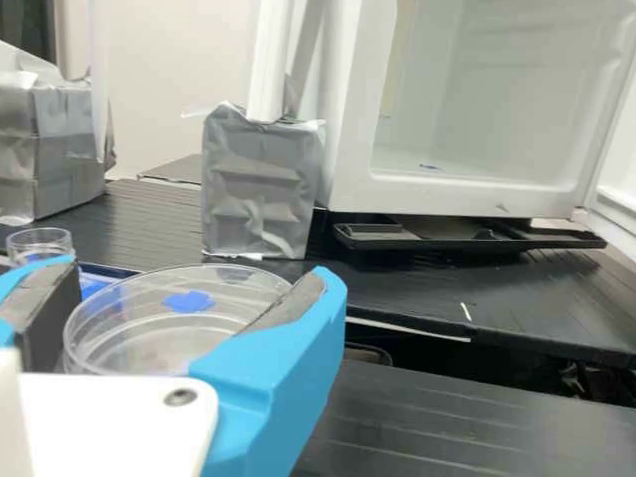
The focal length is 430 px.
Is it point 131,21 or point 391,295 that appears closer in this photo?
point 391,295

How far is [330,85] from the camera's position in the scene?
37.3 cm

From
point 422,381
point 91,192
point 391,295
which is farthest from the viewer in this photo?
point 91,192

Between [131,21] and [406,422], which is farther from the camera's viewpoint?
[131,21]

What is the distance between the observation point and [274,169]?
1.148 feet

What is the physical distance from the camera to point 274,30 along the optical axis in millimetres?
330

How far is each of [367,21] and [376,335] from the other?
23.9cm

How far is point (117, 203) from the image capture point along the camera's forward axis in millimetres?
476

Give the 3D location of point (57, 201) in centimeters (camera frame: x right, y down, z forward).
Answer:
(-24.7, -3.5, 42.1)

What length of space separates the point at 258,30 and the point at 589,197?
392 mm

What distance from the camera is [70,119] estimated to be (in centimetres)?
41.1

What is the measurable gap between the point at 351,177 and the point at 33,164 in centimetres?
27.3

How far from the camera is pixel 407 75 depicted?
0.661 m

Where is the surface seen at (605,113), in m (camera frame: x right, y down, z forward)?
(0.303, -0.132, 0.462)

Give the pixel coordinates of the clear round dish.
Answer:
[129,344]

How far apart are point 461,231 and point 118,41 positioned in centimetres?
113.0

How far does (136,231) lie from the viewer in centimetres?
40.6

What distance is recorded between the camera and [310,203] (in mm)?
364
